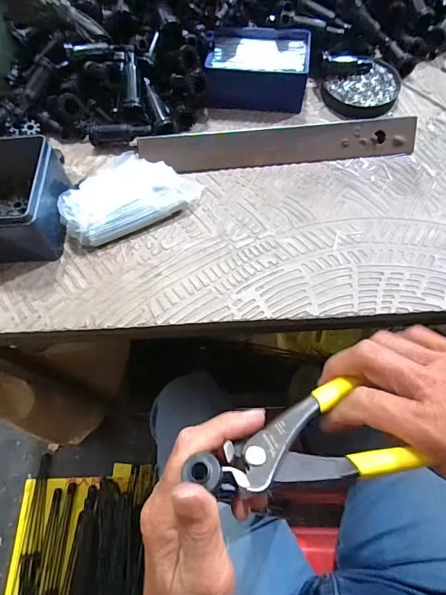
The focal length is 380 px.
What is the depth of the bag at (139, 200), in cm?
36.3
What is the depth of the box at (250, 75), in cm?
43.4
